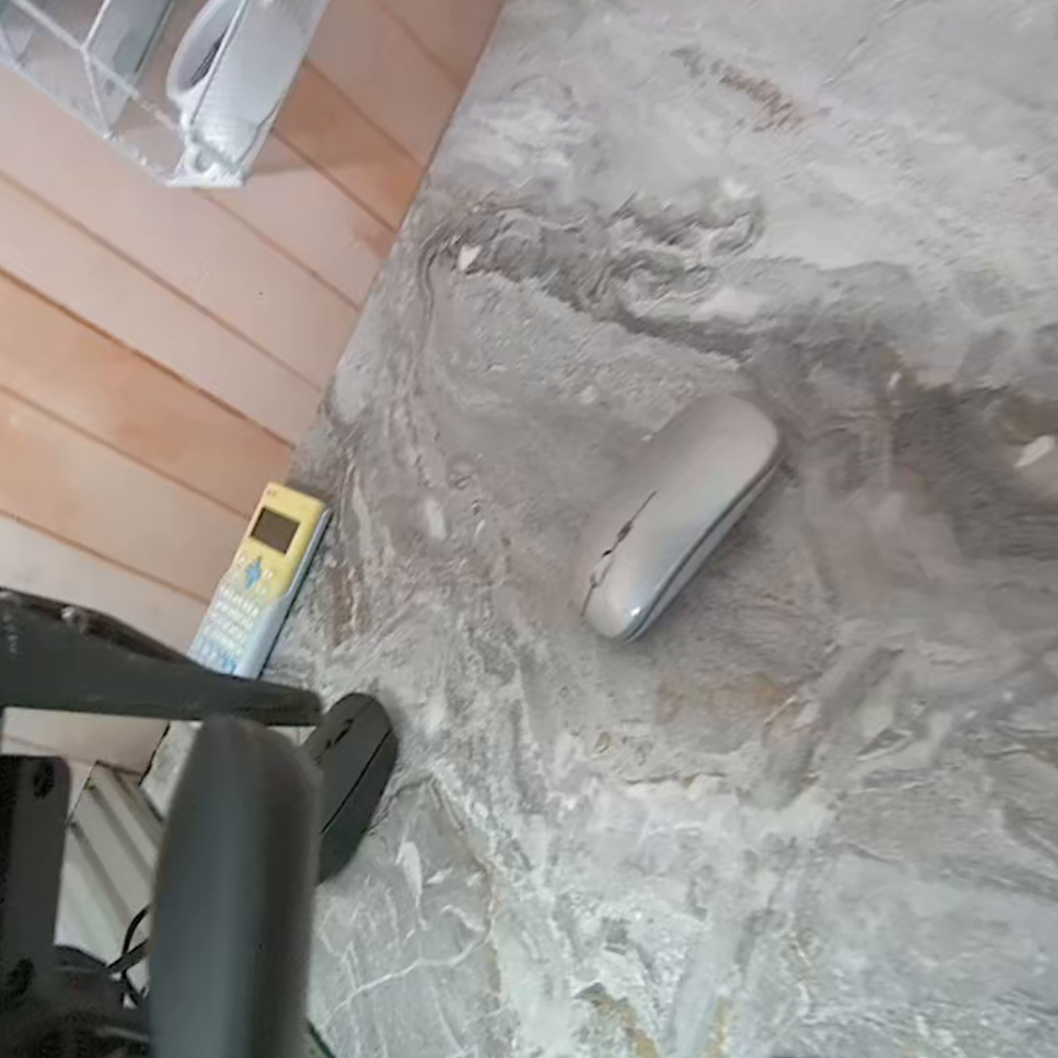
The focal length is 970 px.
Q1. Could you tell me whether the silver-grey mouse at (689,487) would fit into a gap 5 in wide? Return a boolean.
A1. true

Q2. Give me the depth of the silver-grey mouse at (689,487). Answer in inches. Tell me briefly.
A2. Somewhere near 15.8 in.

